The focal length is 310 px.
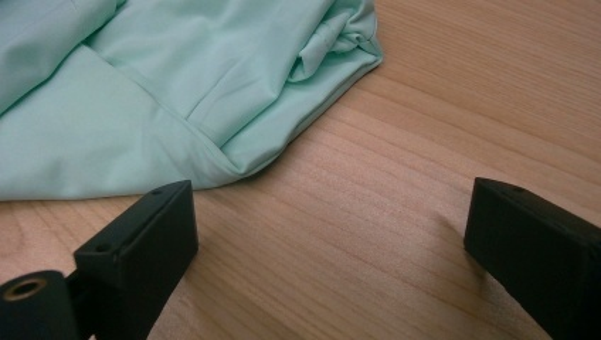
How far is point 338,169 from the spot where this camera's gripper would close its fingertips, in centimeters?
0.8

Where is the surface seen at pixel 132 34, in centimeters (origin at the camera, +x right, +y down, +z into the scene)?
(-7.6, -6.1, 13.9)

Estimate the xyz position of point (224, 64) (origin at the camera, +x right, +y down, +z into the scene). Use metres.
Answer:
(-0.032, -0.045, 0.130)

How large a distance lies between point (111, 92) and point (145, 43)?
0.031 meters

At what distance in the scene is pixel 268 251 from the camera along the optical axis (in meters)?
0.099

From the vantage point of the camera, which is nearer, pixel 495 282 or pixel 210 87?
pixel 495 282

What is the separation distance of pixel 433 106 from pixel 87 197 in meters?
0.135

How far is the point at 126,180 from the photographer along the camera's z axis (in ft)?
0.345

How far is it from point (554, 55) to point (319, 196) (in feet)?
0.426

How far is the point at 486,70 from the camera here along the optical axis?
13.6 centimetres

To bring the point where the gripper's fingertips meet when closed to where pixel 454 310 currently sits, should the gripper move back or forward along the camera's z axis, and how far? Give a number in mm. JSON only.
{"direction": "back", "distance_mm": 22}

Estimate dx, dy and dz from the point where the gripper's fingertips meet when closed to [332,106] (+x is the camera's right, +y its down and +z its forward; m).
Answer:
(0.005, -0.032, 0.015)

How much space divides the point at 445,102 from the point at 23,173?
158 mm

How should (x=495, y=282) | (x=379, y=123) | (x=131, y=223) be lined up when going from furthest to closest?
(x=379, y=123) > (x=495, y=282) > (x=131, y=223)

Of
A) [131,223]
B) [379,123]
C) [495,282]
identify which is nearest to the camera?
[131,223]

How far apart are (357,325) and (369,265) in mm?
18

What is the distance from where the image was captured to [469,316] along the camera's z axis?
0.090m

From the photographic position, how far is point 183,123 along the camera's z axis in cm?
11.2

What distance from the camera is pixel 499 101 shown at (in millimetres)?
128

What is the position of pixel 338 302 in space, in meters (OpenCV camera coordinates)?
(0.011, 0.040, 0.092)

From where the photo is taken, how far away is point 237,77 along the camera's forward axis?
126 mm

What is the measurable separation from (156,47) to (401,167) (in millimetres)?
116

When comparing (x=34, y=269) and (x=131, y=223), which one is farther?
(x=34, y=269)

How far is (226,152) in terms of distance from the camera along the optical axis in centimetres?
11.5

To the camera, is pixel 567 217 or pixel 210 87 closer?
pixel 567 217

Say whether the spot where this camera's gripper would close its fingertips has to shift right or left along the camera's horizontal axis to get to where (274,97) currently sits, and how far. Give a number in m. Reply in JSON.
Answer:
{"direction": "left", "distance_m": 0.019}

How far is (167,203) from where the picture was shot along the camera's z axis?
6.9 cm
